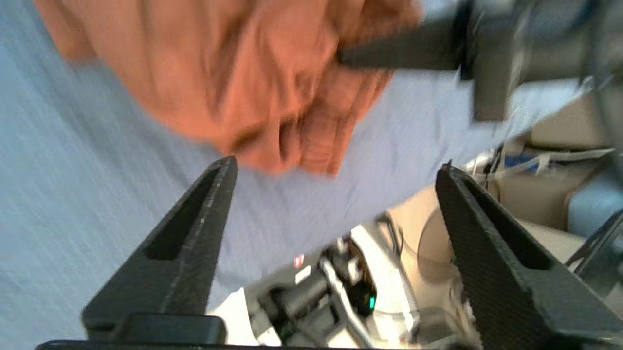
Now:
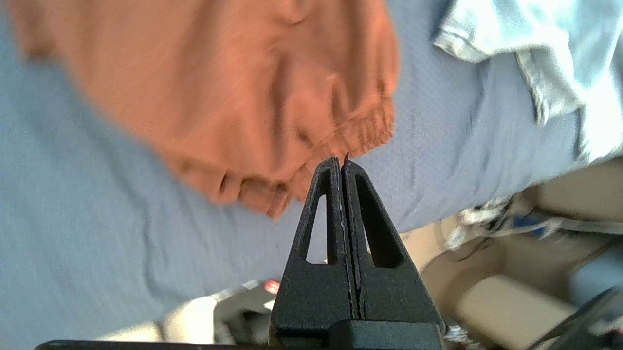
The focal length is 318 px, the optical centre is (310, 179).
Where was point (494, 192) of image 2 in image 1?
[507, 133]
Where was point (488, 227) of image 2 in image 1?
[484, 171]
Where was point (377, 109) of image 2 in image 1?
hidden
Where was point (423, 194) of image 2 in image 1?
[448, 146]
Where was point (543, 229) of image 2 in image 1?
[537, 165]
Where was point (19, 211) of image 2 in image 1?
[89, 221]
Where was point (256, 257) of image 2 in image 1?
[307, 231]
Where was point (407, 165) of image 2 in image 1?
[432, 119]
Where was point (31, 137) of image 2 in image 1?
[86, 146]
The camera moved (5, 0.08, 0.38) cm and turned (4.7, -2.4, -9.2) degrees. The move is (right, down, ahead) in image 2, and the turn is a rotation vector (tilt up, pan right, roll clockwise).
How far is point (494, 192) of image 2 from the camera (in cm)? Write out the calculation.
Same point in image 1: (507, 133)
Lens distortion: small
Without the rotation = (507, 133) rotated by (-4.7, 2.4, 9.2) degrees = (528, 192)
Shift in x = 528 − 494 = 34 px
Pixels from centre = 528 − 310 = 218 px
Depth = (focal length × move right − pixels from centre × move ahead) ÷ shift = (318 × 5 − 218 × 0.38) ÷ 34 = (1590 − 82.84) ÷ 34 = 1507.16 ÷ 34 = 44.3 cm
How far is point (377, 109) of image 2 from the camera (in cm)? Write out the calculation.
Same point in image 1: hidden, so can't triangulate
Depth by eye ≈ 24.0 cm
